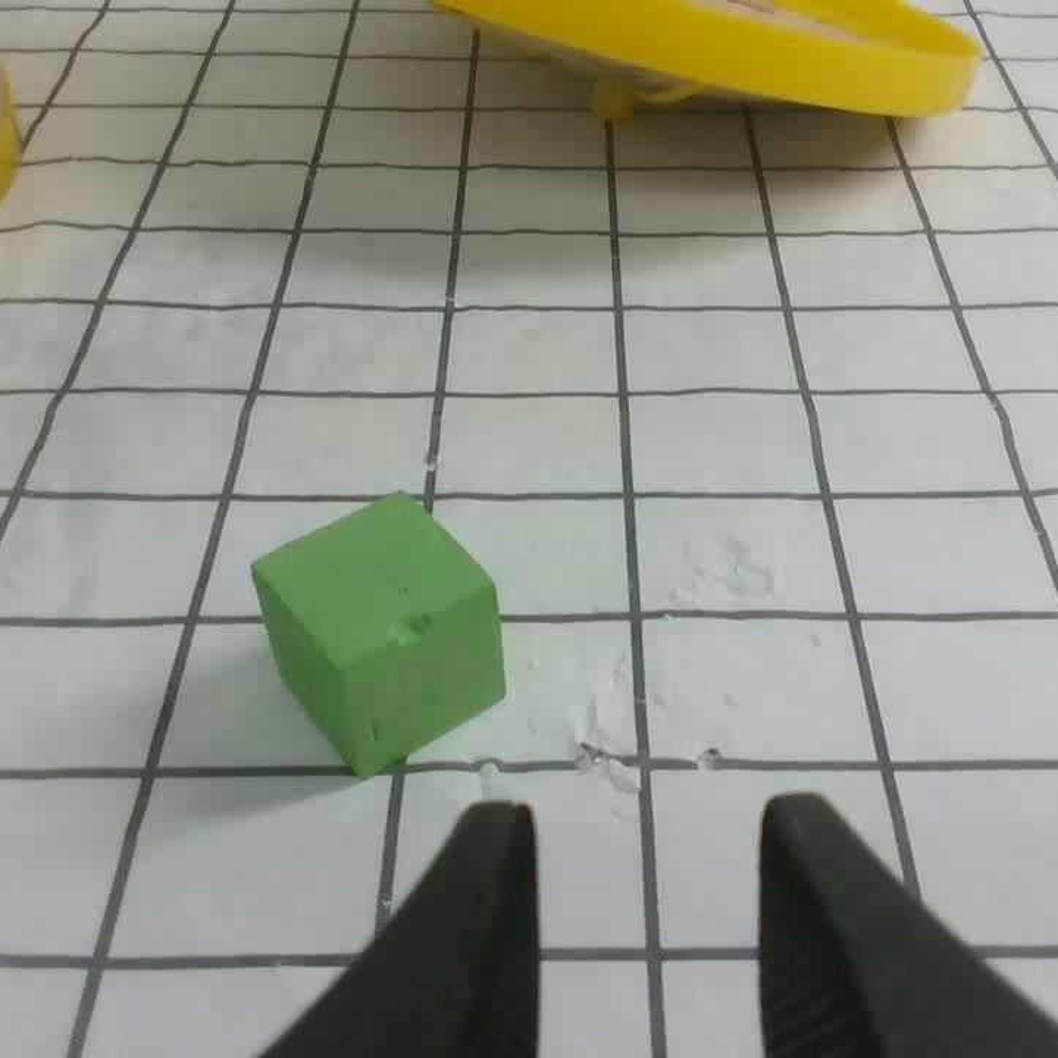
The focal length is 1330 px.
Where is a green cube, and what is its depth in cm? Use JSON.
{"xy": [382, 631], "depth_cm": 24.0}
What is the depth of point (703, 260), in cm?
39.6
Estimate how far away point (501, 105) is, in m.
0.466
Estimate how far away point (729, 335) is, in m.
0.369
